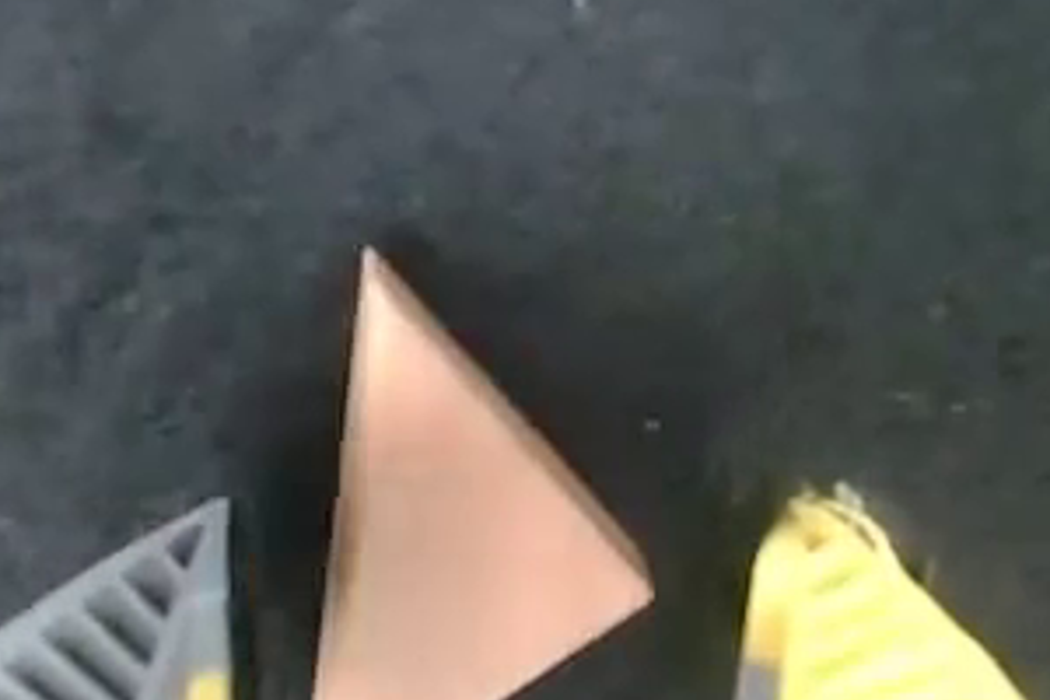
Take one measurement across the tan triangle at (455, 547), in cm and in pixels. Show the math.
Real size ~ 2.5 cm
Endpoints: (333, 534), (646, 569)
Apparent size = sqrt((646 - 333)**2 + (569 - 534)**2) = 315 px
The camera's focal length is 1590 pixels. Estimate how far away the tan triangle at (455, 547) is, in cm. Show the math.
Depth = focal length * real size / apparent size = 1590 * 2.5 / 315 = 12.6 cm
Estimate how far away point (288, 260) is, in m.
0.117
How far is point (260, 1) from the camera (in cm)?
11.0
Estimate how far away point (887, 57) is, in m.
0.112
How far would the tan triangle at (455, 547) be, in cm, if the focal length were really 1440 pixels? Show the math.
Depth = focal length * real size / apparent size = 1440 * 2.5 / 315 = 11.4 cm
